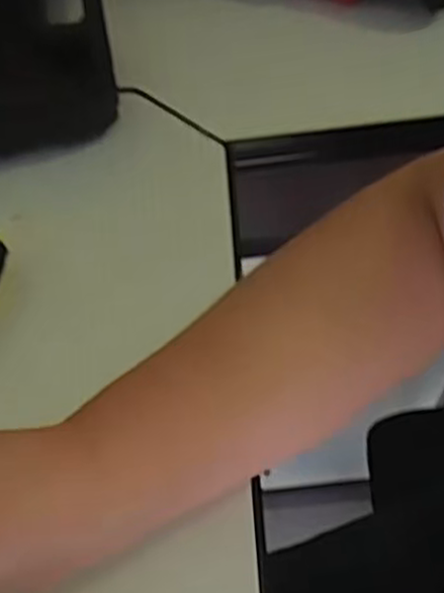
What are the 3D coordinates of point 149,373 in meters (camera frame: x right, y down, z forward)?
(-0.025, 0.028, 0.267)

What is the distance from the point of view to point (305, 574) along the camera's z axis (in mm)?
541

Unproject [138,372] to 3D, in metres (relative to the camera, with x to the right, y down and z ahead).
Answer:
(-0.029, 0.028, 0.269)

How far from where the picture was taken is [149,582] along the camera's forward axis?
30.2cm

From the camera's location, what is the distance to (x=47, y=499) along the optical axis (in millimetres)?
217

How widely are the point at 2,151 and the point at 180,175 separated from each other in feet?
0.316

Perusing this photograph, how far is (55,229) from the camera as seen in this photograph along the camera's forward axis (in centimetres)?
40.4

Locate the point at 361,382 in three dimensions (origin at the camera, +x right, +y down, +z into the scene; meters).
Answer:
(0.058, 0.036, 0.308)

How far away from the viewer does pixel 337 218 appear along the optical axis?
12.78 inches

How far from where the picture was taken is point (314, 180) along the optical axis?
438 millimetres

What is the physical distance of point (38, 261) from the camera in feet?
1.296

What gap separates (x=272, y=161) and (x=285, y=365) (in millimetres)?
173

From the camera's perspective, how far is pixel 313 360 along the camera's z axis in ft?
0.948

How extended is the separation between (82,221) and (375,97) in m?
0.283

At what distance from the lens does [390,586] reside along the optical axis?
0.529 meters

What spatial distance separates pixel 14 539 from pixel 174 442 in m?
0.062
